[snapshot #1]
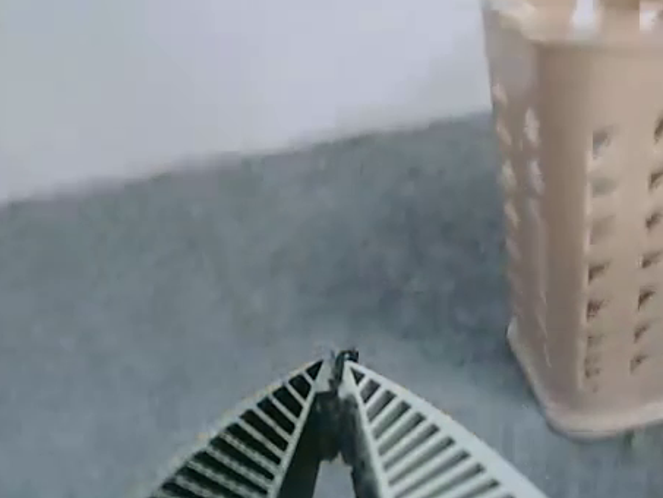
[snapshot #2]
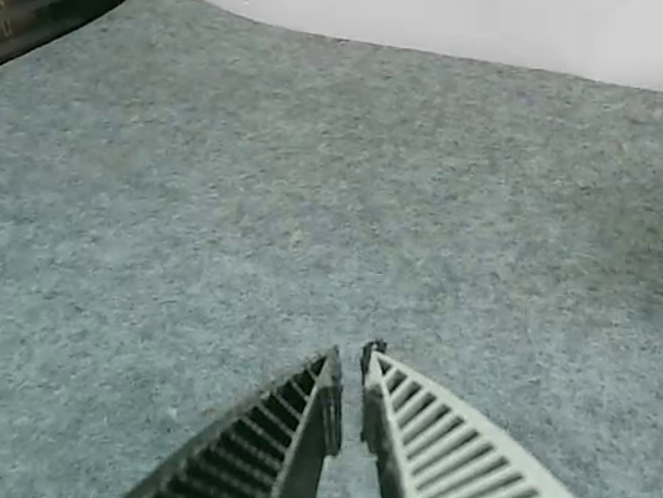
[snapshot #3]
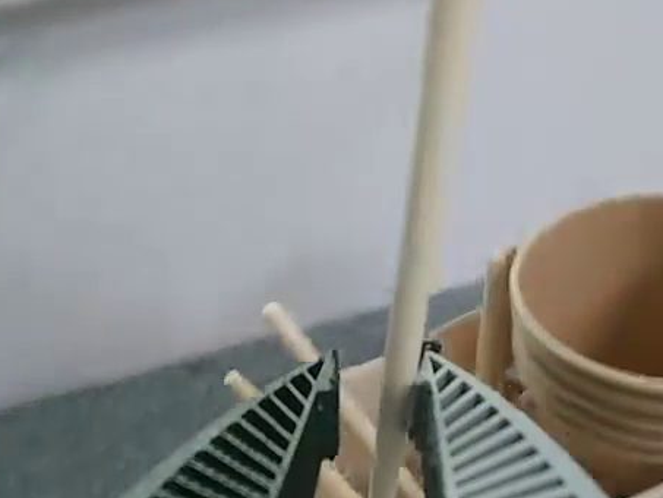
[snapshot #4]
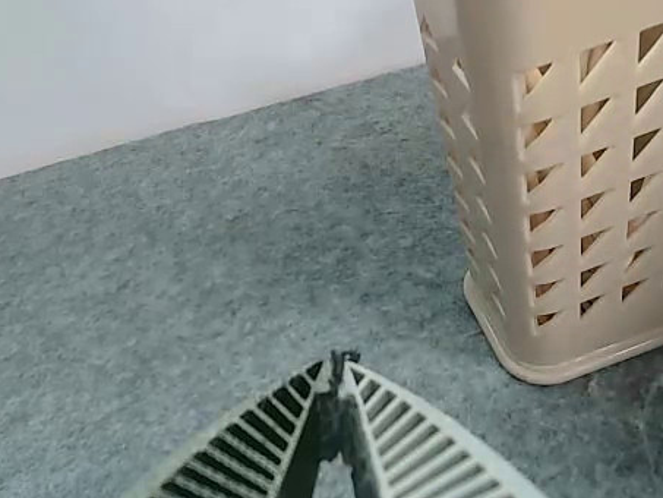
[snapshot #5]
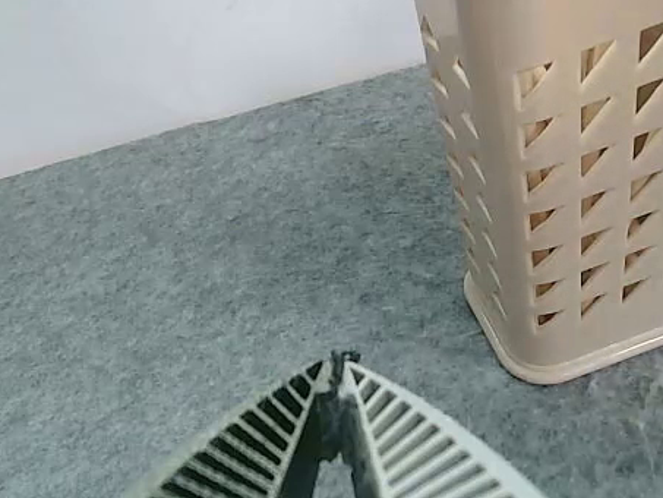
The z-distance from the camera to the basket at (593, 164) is 7.2 inches.
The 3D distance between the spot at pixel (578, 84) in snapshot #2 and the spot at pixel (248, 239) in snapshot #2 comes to 9.7 inches.
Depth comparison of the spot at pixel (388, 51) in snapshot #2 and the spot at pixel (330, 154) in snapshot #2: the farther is the spot at pixel (388, 51) in snapshot #2.
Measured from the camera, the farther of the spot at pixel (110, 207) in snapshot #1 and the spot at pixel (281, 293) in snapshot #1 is the spot at pixel (110, 207) in snapshot #1.
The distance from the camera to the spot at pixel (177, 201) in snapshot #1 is 18.1 inches.
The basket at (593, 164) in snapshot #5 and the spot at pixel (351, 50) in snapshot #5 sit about 11.7 inches from each other.
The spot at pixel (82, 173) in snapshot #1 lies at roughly 19.8 inches from the camera.
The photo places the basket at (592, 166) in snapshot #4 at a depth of 7.2 inches.
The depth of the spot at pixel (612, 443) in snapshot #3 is 6.1 inches.
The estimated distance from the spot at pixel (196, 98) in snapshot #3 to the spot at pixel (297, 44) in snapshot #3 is 2.4 inches.
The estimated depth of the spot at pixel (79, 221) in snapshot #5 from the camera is 16.6 inches.
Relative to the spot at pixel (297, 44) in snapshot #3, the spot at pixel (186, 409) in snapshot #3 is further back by 2.4 inches.
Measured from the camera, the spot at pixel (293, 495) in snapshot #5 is 4.0 inches away.
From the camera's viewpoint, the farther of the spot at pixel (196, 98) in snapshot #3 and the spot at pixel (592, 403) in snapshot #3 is the spot at pixel (196, 98) in snapshot #3.
